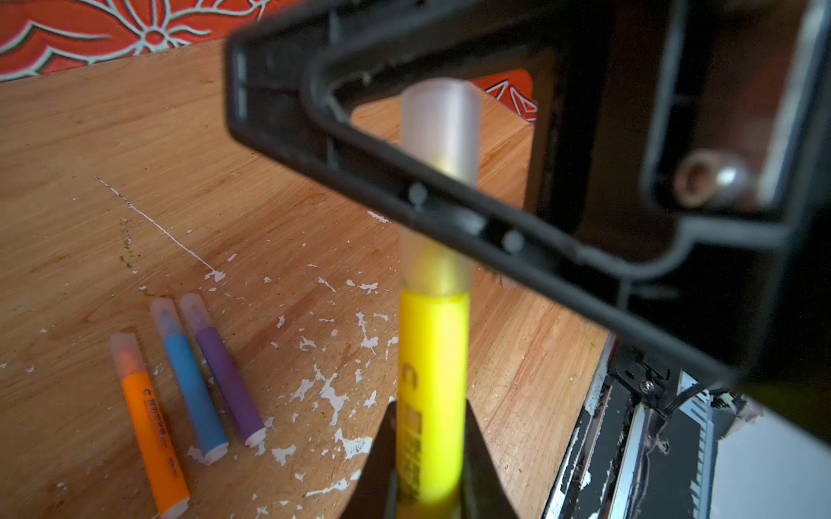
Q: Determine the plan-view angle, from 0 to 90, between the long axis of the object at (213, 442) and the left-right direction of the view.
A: 52°
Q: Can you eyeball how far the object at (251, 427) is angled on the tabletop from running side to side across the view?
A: 50°
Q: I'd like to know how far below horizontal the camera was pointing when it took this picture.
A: 56°
